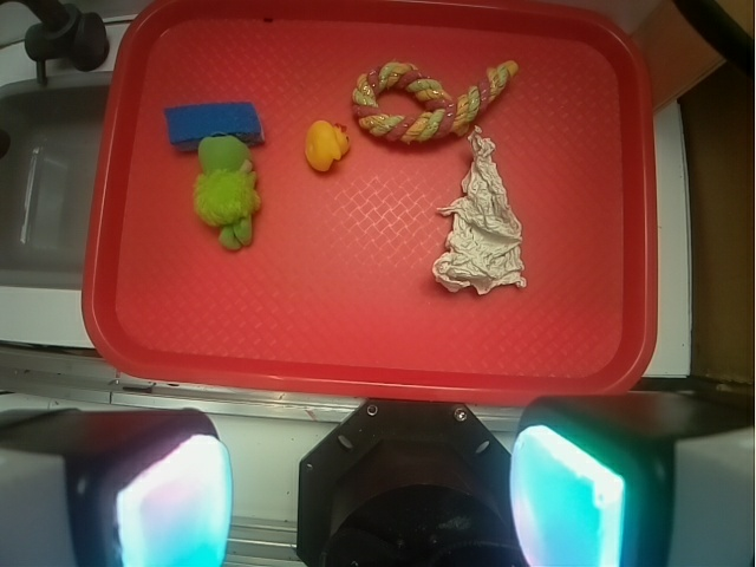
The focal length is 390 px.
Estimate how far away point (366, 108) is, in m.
0.281
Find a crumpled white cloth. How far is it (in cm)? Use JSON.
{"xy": [481, 226], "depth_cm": 27.3}
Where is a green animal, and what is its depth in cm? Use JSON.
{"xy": [226, 193], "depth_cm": 26.4}
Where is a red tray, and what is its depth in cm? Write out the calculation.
Position in the image: (367, 343)
Edge pixels: (93, 202), (655, 202)
Size in the image = 655 - 93 = 562 px
Real size ≈ 42.0 cm
Distance = focal length × real size / size in the image = 390 × 42.0 / 562 = 29.1 cm
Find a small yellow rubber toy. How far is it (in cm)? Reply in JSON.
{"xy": [325, 144], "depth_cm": 26.8}
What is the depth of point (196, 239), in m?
0.293
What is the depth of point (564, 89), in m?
0.292
